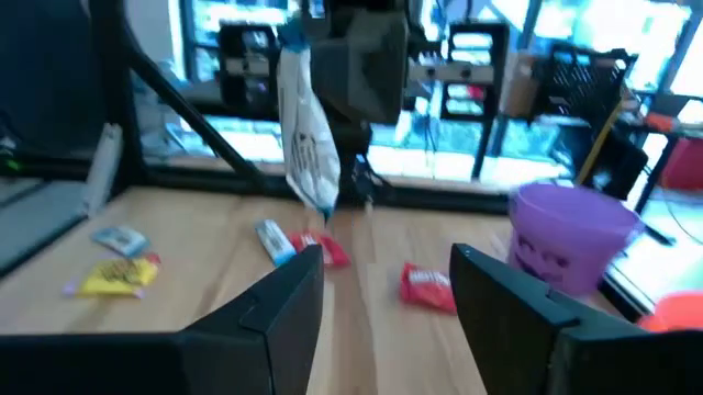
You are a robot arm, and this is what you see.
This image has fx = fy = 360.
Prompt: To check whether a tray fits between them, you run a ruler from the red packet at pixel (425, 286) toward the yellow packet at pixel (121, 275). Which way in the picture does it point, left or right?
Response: left

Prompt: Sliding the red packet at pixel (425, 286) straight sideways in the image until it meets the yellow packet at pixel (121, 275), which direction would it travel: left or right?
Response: left

